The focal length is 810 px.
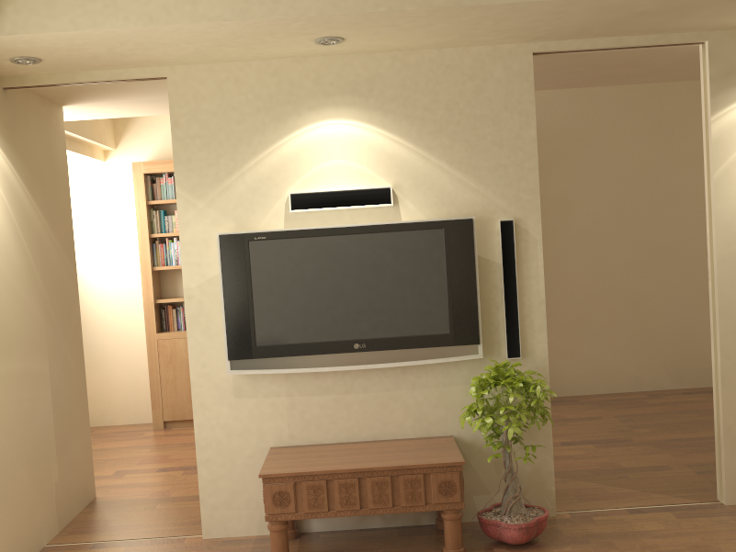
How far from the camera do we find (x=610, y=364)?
25.4 ft

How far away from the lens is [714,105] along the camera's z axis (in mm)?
4432

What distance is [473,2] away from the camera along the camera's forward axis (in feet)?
11.9

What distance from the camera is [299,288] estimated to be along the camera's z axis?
14.2 feet

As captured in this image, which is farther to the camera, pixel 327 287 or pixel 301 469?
pixel 327 287

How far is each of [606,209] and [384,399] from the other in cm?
409

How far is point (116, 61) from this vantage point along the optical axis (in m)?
4.20

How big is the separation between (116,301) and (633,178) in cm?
501

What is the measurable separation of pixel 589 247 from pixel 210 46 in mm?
4741

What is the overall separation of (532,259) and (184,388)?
161 inches

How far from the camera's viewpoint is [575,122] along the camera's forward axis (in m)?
7.66

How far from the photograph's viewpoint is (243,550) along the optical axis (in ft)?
14.1

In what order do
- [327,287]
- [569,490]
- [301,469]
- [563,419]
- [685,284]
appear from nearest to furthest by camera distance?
[301,469] < [327,287] < [569,490] < [563,419] < [685,284]

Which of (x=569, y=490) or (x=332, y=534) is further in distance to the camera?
(x=569, y=490)

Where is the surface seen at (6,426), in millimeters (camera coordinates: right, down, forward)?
(-1863, 778, 4179)

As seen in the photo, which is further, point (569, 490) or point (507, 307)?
point (569, 490)

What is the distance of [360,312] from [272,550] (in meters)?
1.29

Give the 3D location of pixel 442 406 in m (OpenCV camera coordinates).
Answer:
(0.41, 0.72, 4.48)

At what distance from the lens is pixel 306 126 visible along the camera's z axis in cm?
441

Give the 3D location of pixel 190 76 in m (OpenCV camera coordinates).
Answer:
(-0.95, -1.07, 4.40)

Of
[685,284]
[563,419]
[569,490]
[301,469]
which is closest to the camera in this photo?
[301,469]

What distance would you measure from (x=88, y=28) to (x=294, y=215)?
140 cm

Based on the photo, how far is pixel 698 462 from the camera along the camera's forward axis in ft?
17.6
